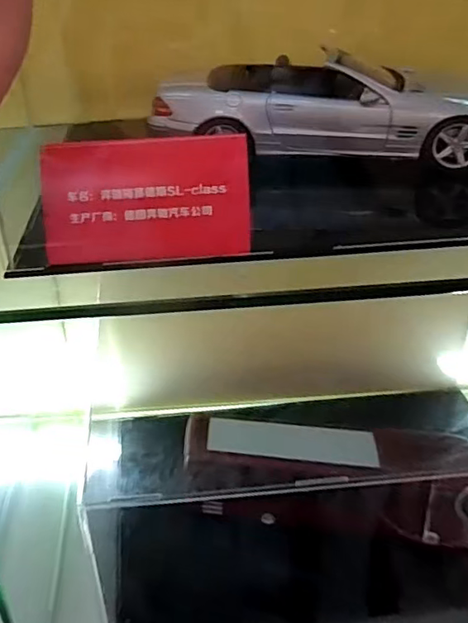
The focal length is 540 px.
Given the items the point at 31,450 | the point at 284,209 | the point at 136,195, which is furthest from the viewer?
the point at 31,450

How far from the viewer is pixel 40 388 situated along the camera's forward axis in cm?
62.6

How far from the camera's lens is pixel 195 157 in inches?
10.06

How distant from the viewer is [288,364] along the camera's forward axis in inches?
28.78

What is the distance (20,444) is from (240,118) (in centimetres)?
45.8

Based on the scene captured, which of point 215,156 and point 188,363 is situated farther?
point 188,363

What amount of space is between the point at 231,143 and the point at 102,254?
0.272 feet

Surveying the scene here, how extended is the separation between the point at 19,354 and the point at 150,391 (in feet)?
0.54

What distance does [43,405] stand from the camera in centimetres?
63.1

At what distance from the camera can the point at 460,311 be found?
67.4 centimetres

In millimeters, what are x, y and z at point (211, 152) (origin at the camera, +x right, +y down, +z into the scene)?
(-11, -77, 255)

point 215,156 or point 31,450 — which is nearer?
point 215,156

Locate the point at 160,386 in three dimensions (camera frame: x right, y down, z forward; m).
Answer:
(-0.093, 0.087, 0.685)

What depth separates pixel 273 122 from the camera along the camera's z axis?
0.34 meters

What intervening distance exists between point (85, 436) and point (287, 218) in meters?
0.34

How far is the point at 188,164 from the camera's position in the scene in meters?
0.26

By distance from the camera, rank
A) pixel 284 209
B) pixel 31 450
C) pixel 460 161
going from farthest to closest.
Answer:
1. pixel 31 450
2. pixel 284 209
3. pixel 460 161

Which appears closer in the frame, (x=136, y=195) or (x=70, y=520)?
(x=136, y=195)

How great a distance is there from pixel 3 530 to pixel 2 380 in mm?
148

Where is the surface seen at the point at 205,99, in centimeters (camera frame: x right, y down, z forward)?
(-1.8, -13.8, 33.6)

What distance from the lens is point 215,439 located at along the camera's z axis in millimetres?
542

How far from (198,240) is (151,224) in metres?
0.02

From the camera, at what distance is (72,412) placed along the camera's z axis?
0.64m
